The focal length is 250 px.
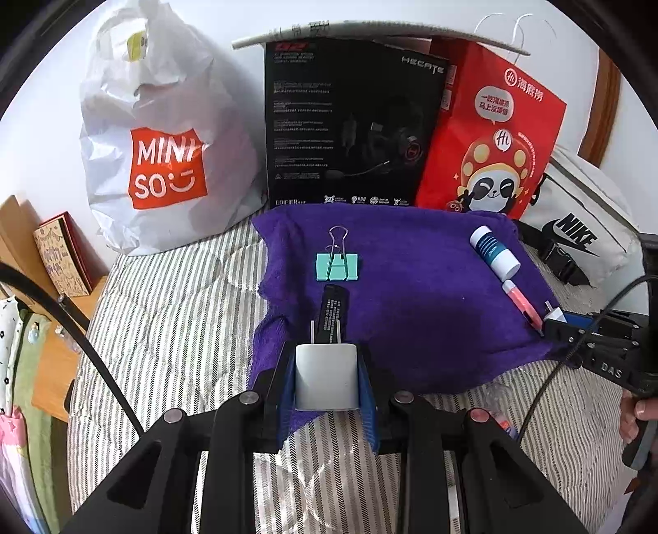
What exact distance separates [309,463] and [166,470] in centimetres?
14.1

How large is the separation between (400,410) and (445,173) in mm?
320

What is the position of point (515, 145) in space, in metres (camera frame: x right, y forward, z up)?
(0.278, 0.245, 0.204)

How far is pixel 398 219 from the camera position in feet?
0.97

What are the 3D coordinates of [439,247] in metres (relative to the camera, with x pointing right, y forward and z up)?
(0.148, 0.302, 0.050)

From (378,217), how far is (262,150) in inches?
6.61

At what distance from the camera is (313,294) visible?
0.24 meters

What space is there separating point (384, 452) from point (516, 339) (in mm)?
250

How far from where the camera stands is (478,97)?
0.20 metres

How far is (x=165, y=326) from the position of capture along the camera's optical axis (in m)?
0.21

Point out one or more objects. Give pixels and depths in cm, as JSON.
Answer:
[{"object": "purple towel", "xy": [415, 304], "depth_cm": 24.4}, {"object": "white plug adapter", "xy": [327, 382], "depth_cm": 10.0}, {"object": "black flat stick", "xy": [332, 314], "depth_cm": 21.7}, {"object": "white-and-blue bottle", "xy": [494, 252], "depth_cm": 26.9}, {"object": "green binder clip", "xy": [337, 266], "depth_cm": 25.1}, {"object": "pink pen", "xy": [521, 302], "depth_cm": 24.1}]

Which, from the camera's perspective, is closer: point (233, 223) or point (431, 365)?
point (431, 365)

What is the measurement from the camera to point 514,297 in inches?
9.83

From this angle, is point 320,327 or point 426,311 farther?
point 426,311

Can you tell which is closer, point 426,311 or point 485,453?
point 485,453

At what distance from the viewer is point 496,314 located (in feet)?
0.79

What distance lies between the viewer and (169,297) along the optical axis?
23.6 cm

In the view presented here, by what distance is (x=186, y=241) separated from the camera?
0.28m
